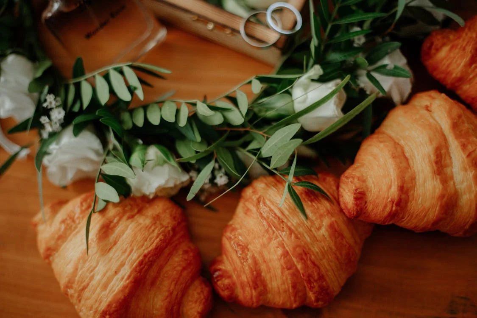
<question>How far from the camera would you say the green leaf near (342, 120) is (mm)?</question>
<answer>249 mm</answer>
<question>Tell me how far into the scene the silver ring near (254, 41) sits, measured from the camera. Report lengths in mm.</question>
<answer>291 mm</answer>
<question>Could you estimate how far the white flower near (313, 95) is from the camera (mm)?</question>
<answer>270 mm</answer>
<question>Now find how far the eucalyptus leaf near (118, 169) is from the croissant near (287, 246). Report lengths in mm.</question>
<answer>104 mm</answer>
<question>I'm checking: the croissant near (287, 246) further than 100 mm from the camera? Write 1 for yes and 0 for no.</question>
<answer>1</answer>
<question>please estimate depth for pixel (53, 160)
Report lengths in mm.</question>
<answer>288 mm</answer>
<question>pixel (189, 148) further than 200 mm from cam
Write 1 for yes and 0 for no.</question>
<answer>1</answer>
